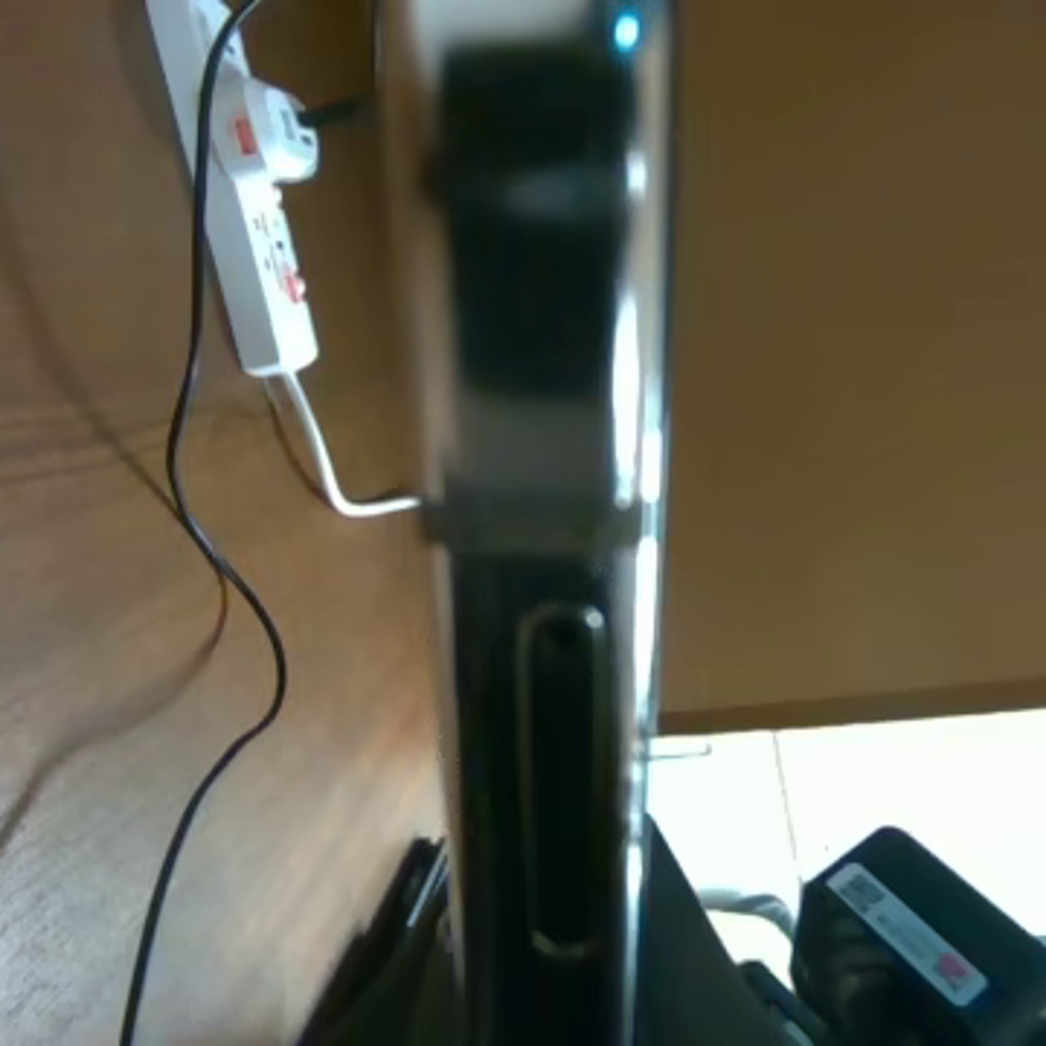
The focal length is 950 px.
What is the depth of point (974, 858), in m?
2.507
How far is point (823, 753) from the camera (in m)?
2.511
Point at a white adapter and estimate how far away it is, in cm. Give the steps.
Position in the image: (257, 143)
Opposite edges: (211, 190), (317, 160)
Size in pixels = sqrt((317 - 211)^2 + (190 - 160)^2) = 110 px
Physical size: about 6.0 cm
Distance = focal length * physical size / size in pixels = 950 * 6.0 / 110 = 51.8 cm
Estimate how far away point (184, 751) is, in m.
0.427
